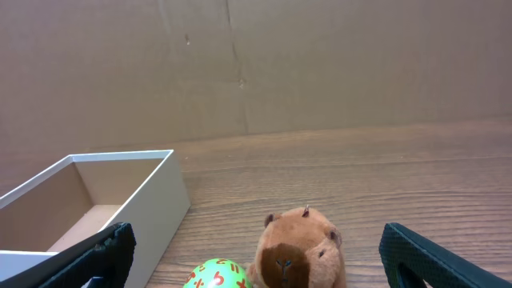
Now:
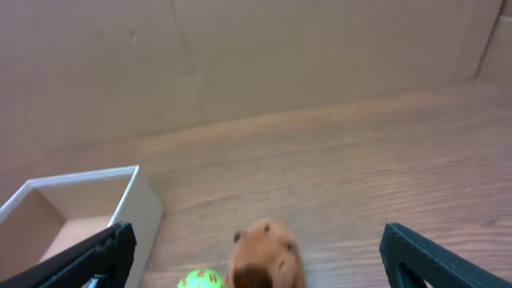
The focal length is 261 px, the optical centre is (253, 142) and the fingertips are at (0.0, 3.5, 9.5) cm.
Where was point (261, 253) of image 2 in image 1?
[298, 235]
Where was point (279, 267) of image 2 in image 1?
[319, 256]
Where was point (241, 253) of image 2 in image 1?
[273, 233]
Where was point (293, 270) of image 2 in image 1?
[335, 266]
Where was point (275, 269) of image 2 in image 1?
[314, 256]
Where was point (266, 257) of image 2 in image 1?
[304, 240]
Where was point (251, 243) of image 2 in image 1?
[286, 224]
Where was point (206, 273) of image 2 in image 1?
[227, 261]
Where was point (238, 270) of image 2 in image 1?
[268, 251]
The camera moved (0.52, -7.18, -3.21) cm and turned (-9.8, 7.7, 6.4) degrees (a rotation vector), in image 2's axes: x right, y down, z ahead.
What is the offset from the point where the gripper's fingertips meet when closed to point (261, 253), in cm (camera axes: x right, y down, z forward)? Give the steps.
Same point in image 1: (298, 235)
Lens distortion: small
Corrected for the turn = (298, 235) rotated by (9.8, -7.7, -6.4) degrees = (268, 183)
Disparity in y = 183 - 253 = -70 px
Pixels from centre = 183 - 142 = 41 px
Depth = (focal length * move down - pixels from centre * move ahead) / disparity = (261 * (-7.18) - 41 * (-3.21)) / (-70) = (-1873.98 - (-131.61)) / (-70) = -1742.37 / (-70) = 24.9 cm
Right of the camera = (x - centre x) * depth / focal length = (261 - 253) * 24.9 / 261 = 0.8 cm
Down from the camera = (y - centre y) * depth / focal length = (253 - 142) * 24.9 / 261 = 10.6 cm
Offset = (right, down, depth) - fingertips = (0.8, 10.6, 24.9) - (0.0, 3.5, 9.5) = (0.8, 7.1, 15.4) cm
Between the fingers? no
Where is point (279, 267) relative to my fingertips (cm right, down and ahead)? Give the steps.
Same point in image 1: (319, 256)
Lens distortion: small
Corrected for the turn = (319, 256) rotated by (9.8, -7.7, -6.4) degrees = (289, 199)
Disparity in y = 199 - 267 = -68 px
Pixels from centre = 199 - 142 = 57 px
Depth = (focal length * move down - pixels from centre * move ahead) / disparity = (261 * (-7.18) - 57 * (-3.21)) / (-68) = (-1873.98 - (-182.97)) / (-68) = -1691.01 / (-68) = 24.9 cm
Right of the camera = (x - centre x) * depth / focal length = (279 - 253) * 24.9 / 261 = 2.5 cm
Down from the camera = (y - centre y) * depth / focal length = (267 - 142) * 24.9 / 261 = 11.9 cm
Offset = (right, down, depth) - fingertips = (2.5, 11.9, 24.9) - (0.0, 3.5, 9.5) = (2.5, 8.4, 15.4) cm
Between the fingers? no
